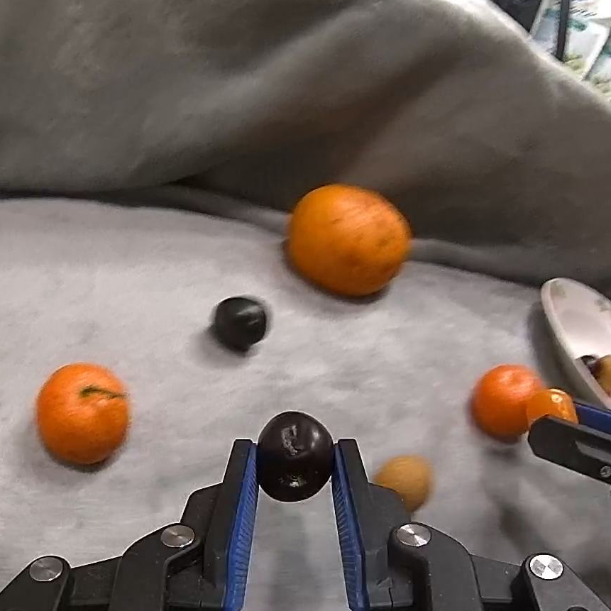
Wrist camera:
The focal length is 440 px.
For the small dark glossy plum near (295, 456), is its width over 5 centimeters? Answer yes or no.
No.

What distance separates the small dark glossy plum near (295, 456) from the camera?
Approximately 10.8 centimeters.

